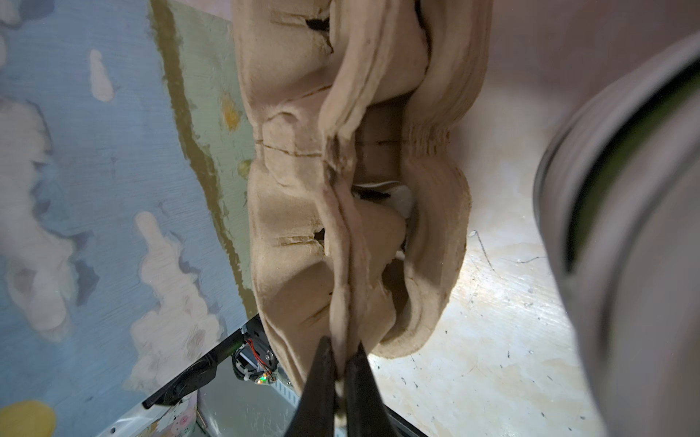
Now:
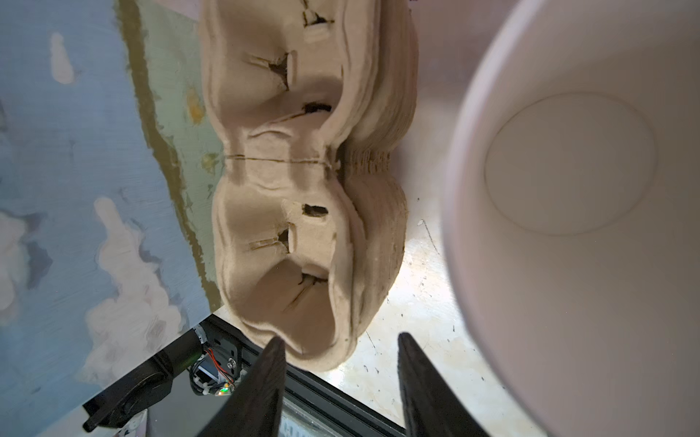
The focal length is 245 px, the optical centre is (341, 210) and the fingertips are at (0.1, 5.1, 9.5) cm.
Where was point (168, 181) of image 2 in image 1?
[206, 191]
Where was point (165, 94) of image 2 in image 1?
[200, 103]
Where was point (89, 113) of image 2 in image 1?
[128, 129]
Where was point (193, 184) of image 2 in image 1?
[229, 192]
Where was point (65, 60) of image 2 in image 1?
[104, 77]
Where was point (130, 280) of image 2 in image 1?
[171, 291]
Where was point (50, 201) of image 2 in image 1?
[95, 220]
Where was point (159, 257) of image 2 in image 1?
[197, 268]
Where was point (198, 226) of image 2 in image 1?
[235, 234]
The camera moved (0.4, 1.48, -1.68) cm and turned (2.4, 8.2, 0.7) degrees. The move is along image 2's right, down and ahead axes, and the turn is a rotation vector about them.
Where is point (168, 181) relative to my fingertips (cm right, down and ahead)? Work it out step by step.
Same point in image 1: (206, 191)
Lens distortion: small
Corrected for the turn = (206, 191) rotated by (-2.4, -8.2, -0.7) degrees = (156, 202)
Disparity in y = 202 - 181 = 21 px
Pixels from centre = 202 - 210 = -8 px
Depth = (focal length · move down - pixels from centre · move ahead) / disparity = (245 · 1.48 - (-8) · (-1.68)) / 21 = (362.6 - 13.44) / 21 = 349.16 / 21 = 16.6 cm
Right of the camera ≈ -11.6 cm
Down from the camera ≈ -1.8 cm
From the fingertips = (right, down, depth) - fingertips = (-11.6, -1.8, 16.6) - (0.1, 5.1, 9.5) = (-11.7, -6.9, 7.1) cm
Between the fingers? no
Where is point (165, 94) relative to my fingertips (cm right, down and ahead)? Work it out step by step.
Same point in image 1: (200, 103)
Lens distortion: small
Corrected for the turn = (200, 103) rotated by (-2.4, -8.2, -0.7) degrees = (151, 107)
Disparity in x = 151 - 165 = -14 px
Pixels from centre = 151 - 341 = -190 px
Depth = (focal length · move right - pixels from centre · move ahead) / disparity = (245 · 0.4 - (-190) · (-1.68)) / (-14) = (98 - 319.2) / (-14) = -221.2 / (-14) = 15.8 cm
Right of the camera ≈ -11.4 cm
Down from the camera ≈ -6.9 cm
From the fingertips = (right, down, depth) - fingertips = (-11.4, -6.9, 15.8) - (0.1, 5.1, 9.5) = (-11.5, -12.0, 6.3) cm
Between the fingers? no
